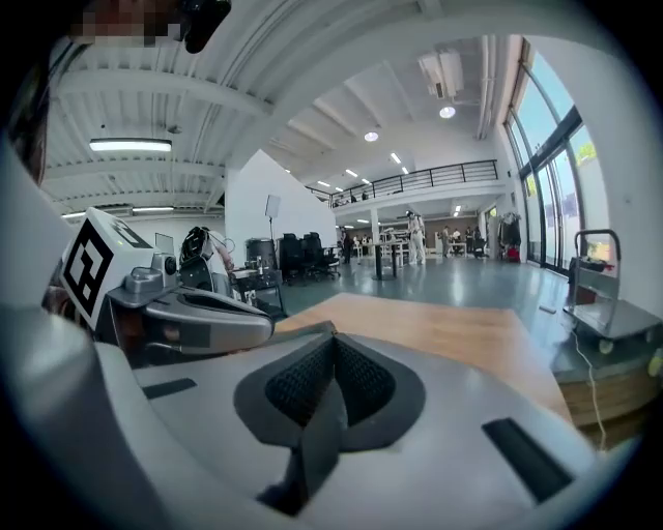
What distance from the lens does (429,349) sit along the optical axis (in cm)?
42.8

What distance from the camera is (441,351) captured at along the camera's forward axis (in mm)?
401
